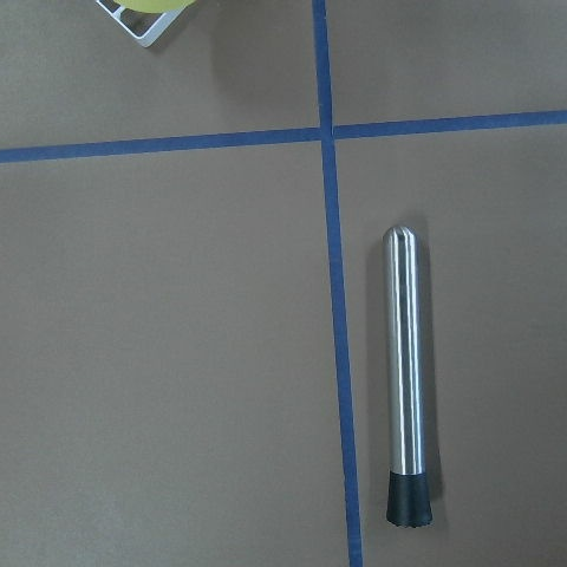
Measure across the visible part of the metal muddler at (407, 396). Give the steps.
Real size: about 20.8 cm
Endpoints: (406, 227), (409, 526)
Size in pixels = sqrt((409 - 406)^2 + (526 - 227)^2) = 299 px
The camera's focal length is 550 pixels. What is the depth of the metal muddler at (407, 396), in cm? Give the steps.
Depth = focal length * real size / size in pixels = 550 * 20.8 / 299 = 38.3 cm
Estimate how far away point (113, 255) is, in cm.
40.6
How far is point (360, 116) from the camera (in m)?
0.40
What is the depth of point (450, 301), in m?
0.40
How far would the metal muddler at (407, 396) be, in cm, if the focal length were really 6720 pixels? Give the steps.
Depth = focal length * real size / size in pixels = 6720 * 20.8 / 299 = 467.5 cm
